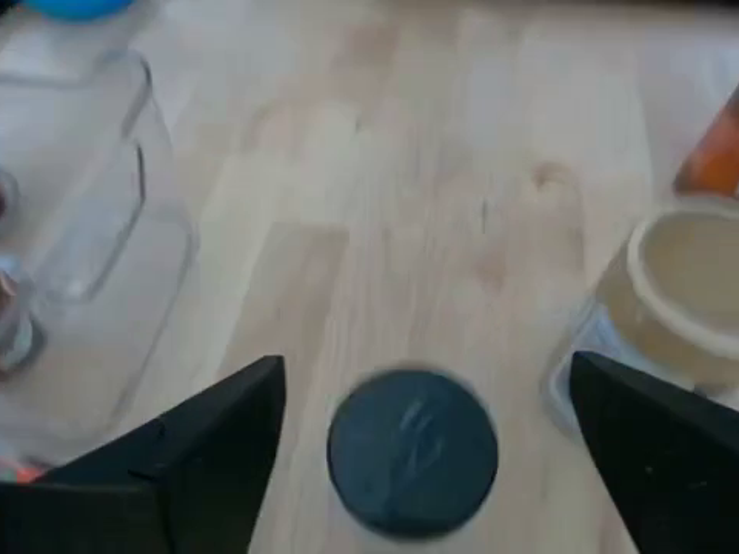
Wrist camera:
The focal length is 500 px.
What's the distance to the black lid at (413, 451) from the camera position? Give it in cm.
12.7 centimeters from the camera.
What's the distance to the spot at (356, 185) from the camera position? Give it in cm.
32.4 centimeters from the camera.
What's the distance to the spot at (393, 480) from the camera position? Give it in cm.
12.3 centimeters from the camera.
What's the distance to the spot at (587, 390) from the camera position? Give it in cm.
9.9 centimeters from the camera.
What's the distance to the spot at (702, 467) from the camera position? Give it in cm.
6.8 centimeters from the camera.
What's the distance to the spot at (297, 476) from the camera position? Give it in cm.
22.9 centimeters from the camera.
